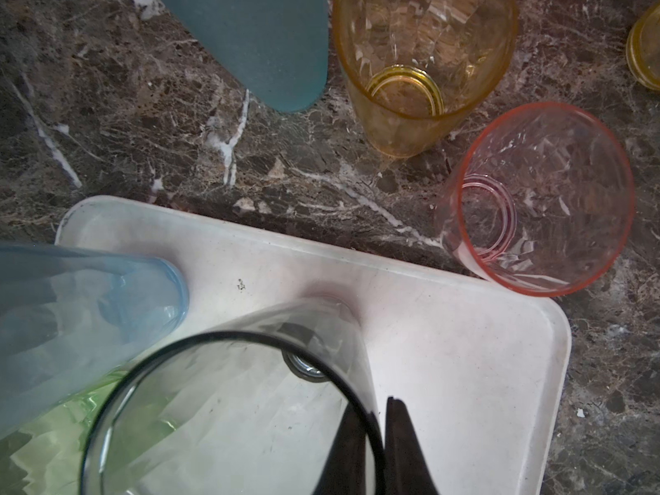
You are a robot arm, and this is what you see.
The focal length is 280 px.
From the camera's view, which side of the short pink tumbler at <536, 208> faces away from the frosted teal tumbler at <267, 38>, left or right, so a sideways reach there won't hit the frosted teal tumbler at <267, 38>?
right

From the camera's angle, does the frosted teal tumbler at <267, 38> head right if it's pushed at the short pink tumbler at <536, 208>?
yes

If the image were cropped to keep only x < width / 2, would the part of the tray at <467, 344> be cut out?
yes

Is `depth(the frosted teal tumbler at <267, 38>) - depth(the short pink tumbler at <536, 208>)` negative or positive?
negative

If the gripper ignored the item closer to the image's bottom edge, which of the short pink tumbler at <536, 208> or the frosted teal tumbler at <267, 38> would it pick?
the frosted teal tumbler

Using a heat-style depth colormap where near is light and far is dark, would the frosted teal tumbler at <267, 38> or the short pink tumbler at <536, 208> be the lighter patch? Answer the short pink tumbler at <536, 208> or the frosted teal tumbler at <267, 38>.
the frosted teal tumbler

